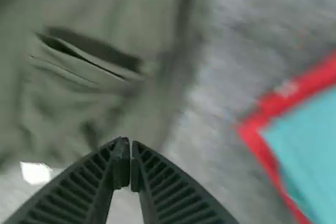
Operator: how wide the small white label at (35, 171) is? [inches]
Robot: 0.8 inches
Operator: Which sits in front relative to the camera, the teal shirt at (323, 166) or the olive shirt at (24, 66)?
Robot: the teal shirt
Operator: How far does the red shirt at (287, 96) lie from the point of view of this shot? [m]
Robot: 0.205 meters
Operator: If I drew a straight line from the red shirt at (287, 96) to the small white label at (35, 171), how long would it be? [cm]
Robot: 18.3 centimeters
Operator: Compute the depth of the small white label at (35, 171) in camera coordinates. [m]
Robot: 0.235 meters
